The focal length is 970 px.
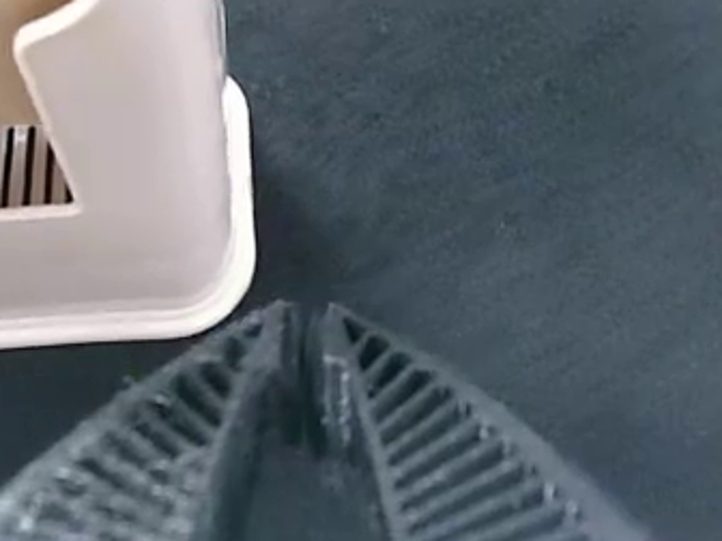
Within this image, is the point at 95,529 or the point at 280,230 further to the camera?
the point at 280,230

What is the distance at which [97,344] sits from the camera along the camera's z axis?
19.7 cm

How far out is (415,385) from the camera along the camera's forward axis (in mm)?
120

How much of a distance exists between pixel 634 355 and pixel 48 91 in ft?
0.431

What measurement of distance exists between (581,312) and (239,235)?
2.88 inches

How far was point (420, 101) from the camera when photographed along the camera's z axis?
0.733 feet

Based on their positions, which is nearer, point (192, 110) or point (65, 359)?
point (192, 110)

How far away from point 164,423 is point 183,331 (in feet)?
0.279

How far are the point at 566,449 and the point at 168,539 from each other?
11.6cm

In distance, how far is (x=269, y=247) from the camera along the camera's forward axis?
20.7cm

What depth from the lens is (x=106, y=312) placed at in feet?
0.631

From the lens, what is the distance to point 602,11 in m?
0.237

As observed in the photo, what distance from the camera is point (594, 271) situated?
210 millimetres

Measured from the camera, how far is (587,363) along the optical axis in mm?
203

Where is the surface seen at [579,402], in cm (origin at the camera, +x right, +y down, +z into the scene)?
(4.3, 2.6, 20.0)

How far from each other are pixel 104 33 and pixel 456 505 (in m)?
0.069

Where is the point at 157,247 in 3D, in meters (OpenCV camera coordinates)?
(-0.036, -0.004, 0.173)

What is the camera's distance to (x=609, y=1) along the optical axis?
0.239m

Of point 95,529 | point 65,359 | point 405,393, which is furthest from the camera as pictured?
point 65,359

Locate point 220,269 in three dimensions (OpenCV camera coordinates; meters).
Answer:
(-0.029, 0.000, 0.198)

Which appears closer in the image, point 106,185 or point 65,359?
point 106,185

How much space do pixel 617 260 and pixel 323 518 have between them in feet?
0.278

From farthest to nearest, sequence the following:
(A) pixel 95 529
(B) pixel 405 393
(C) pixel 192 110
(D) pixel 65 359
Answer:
(D) pixel 65 359 > (C) pixel 192 110 > (B) pixel 405 393 > (A) pixel 95 529
